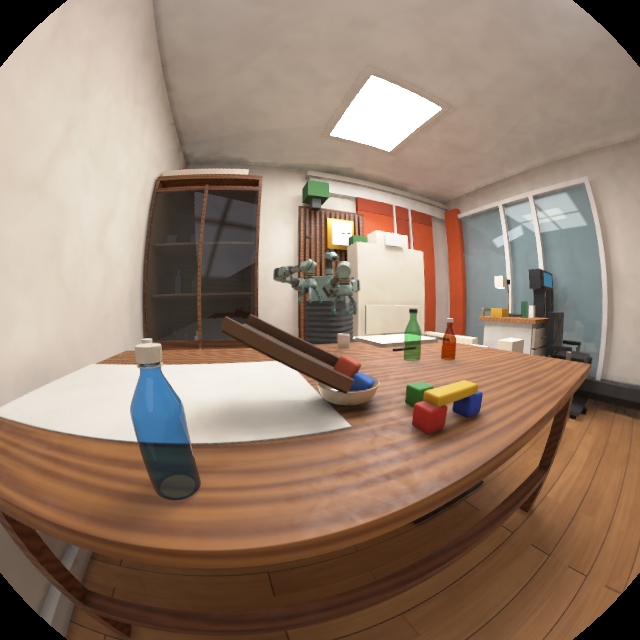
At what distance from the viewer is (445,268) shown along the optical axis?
13.265ft

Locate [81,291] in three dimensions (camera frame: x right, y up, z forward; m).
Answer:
(-1.209, 0.144, 0.821)

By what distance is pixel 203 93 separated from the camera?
4.550 feet

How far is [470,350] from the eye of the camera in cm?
113.3

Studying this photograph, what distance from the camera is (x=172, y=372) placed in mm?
752

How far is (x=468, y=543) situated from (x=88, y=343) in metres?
1.829

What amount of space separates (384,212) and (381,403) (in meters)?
3.549

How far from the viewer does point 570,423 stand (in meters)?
1.205

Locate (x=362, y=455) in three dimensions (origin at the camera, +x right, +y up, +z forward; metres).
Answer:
(0.066, -0.211, 0.339)

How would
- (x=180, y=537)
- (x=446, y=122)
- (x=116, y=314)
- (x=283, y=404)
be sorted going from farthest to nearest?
(x=446, y=122) → (x=116, y=314) → (x=283, y=404) → (x=180, y=537)

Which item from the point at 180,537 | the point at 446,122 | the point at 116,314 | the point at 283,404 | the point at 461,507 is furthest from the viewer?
the point at 446,122

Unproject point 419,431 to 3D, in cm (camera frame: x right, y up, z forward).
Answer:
(18.5, -20.7, 39.9)

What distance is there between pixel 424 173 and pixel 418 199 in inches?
24.99

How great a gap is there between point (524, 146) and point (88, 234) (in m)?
4.175

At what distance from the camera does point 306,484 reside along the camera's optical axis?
0.272 metres

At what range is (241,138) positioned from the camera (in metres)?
2.235

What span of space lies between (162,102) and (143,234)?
4.148ft

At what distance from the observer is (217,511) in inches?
8.05

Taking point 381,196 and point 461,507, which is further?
point 381,196

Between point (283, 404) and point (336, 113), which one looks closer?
point (283, 404)

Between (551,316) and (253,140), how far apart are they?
146.13 inches

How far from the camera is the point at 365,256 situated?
2.474m

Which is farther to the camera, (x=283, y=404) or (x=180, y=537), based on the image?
(x=283, y=404)
